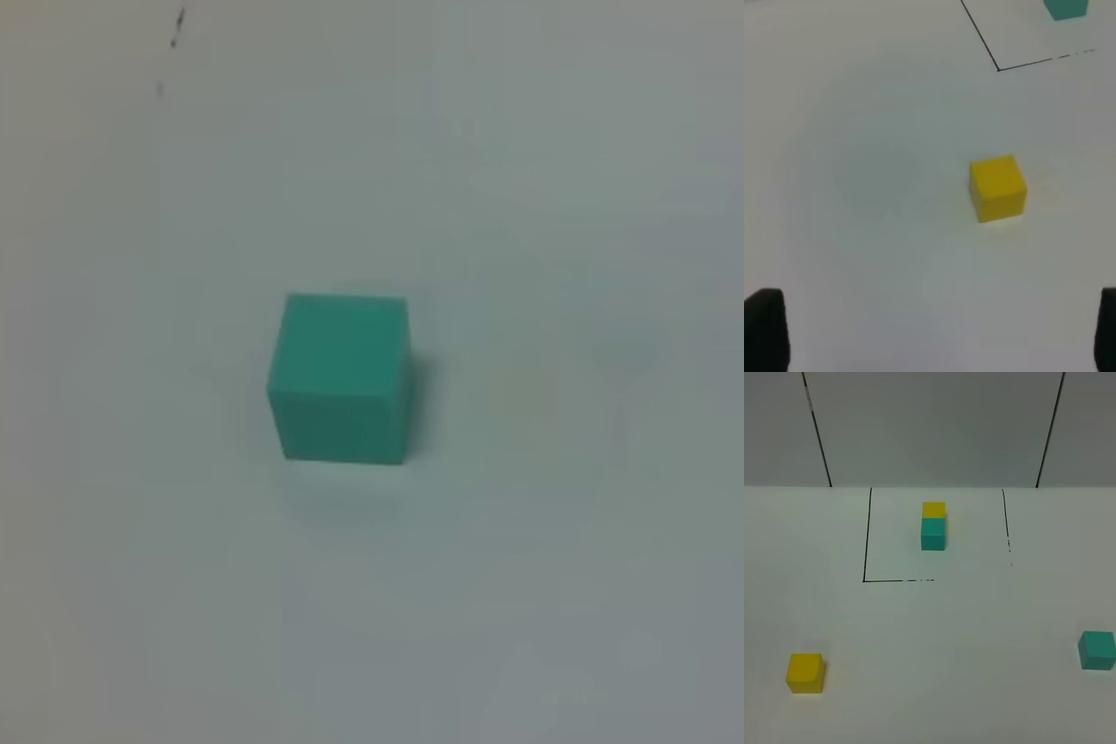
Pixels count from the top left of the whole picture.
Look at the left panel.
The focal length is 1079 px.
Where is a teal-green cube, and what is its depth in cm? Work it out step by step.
Location: (344, 379)
Endpoints: (340, 294), (340, 461)
Span in pixels = 461 − 294 = 167 px
Real span ≈ 5.8 cm
Depth = focal length × real span ÷ span in pixels = 1079 × 5.8 ÷ 167 = 37.5 cm
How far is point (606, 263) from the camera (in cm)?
43.4
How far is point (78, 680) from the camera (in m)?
0.341
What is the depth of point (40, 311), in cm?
43.2
